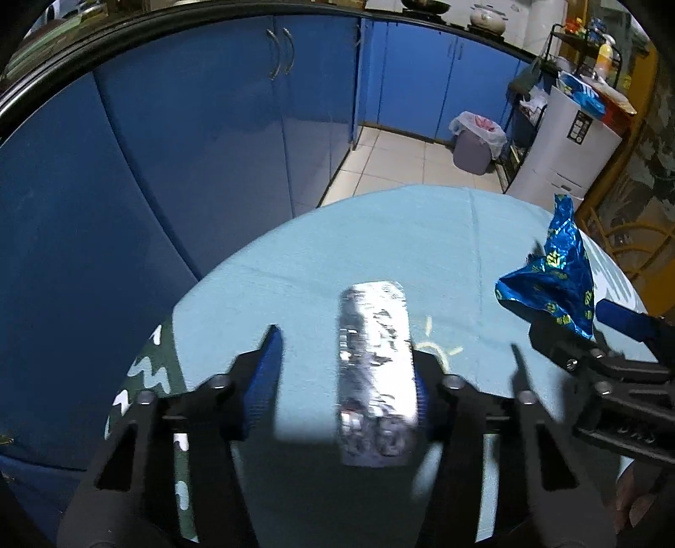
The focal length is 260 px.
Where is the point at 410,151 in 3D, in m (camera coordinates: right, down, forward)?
(0.425, -0.696, 1.348)

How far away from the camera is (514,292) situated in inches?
5.36

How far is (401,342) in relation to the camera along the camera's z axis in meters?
0.10

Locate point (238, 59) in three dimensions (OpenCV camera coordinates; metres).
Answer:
(-0.155, -0.333, 0.284)

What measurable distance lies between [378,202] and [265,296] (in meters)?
0.10

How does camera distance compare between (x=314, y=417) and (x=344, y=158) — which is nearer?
(x=314, y=417)

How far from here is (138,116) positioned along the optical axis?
180mm

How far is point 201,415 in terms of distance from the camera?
0.06 m

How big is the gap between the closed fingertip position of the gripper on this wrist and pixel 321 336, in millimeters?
8

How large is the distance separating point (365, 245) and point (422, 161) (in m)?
1.35

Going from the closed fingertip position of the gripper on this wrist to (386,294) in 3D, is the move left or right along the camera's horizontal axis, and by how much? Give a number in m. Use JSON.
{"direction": "right", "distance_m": 0.022}

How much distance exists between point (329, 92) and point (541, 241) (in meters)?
0.82

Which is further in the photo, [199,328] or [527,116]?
[527,116]

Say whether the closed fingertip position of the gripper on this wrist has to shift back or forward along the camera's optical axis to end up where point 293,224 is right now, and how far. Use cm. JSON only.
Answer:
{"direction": "forward", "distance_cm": 4.0}

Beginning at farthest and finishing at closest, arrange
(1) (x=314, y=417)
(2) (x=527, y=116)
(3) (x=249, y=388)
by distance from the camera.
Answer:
(2) (x=527, y=116)
(1) (x=314, y=417)
(3) (x=249, y=388)

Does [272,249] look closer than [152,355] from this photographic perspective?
No

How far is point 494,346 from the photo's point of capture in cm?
12.5

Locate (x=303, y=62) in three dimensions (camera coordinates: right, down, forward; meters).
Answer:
(-0.082, -0.509, 0.479)

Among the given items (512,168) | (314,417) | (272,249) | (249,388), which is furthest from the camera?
(512,168)

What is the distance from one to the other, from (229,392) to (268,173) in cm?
53.8

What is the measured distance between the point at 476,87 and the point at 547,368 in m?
1.55

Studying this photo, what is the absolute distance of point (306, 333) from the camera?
129mm

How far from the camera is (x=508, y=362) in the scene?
11.9cm

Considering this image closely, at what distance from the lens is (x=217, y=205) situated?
1.286 ft

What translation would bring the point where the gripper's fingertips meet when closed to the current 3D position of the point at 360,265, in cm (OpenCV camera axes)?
(1.4, -3.8, 2.3)

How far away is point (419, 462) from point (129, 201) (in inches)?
13.42

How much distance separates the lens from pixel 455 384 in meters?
0.07
